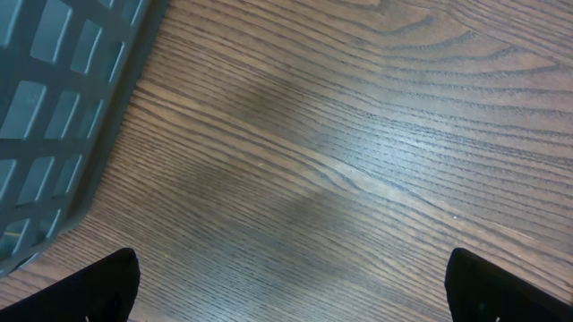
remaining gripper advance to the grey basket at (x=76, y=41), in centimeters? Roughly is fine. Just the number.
8
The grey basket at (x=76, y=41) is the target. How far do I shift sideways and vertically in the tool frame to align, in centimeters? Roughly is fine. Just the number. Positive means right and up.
-10, 6
